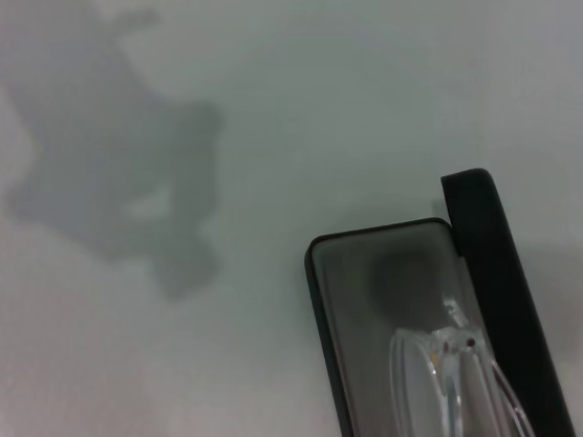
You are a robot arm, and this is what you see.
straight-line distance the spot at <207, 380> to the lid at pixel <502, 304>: 12.3 centimetres
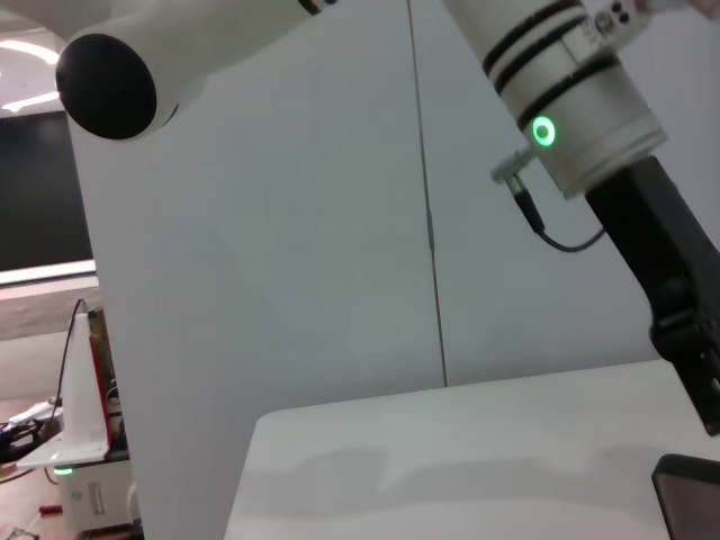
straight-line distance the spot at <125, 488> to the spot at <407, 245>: 164.4 centimetres
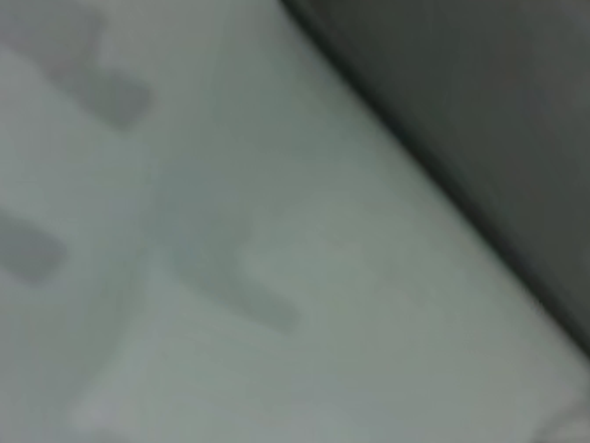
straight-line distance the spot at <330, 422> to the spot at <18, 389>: 9.4 centimetres
